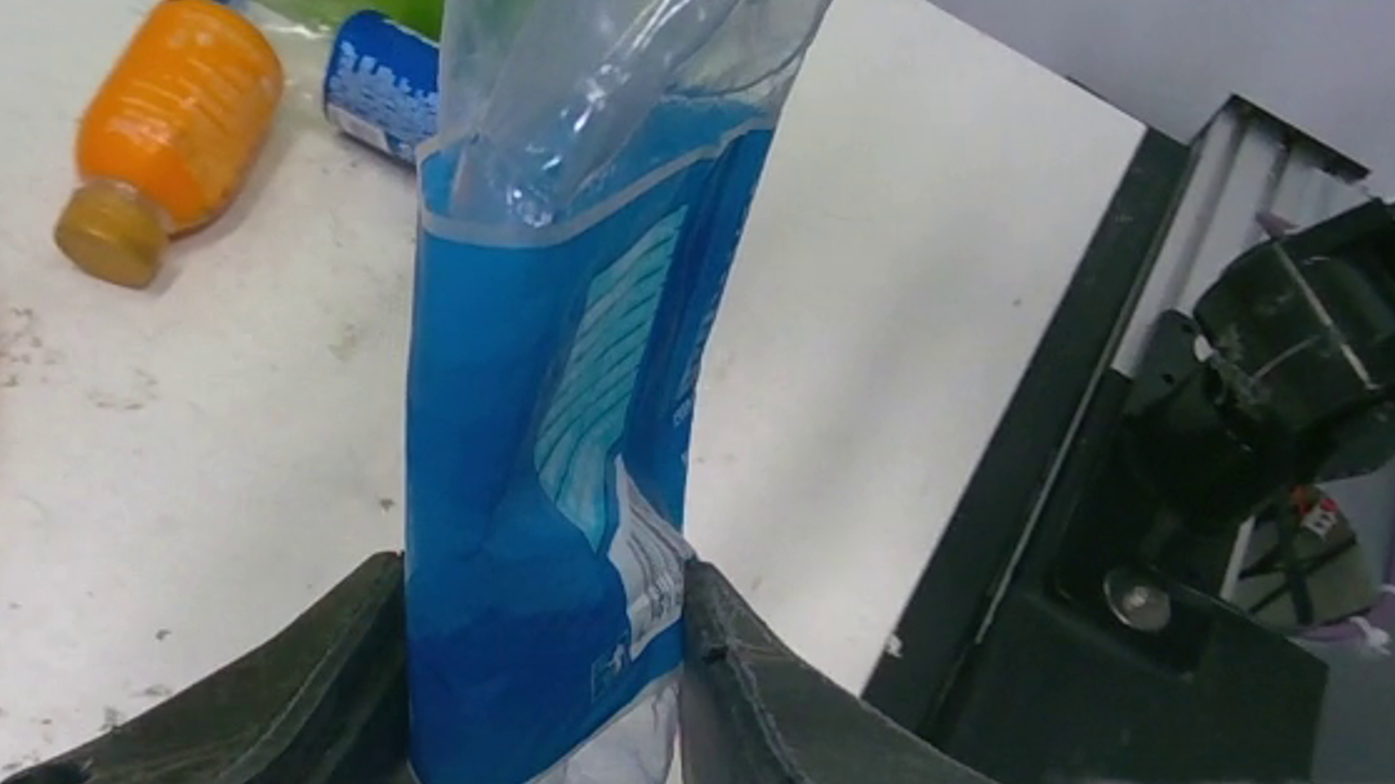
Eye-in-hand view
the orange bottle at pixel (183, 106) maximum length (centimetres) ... 12
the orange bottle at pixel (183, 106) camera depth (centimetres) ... 43
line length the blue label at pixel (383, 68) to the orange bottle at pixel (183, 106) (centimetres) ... 9
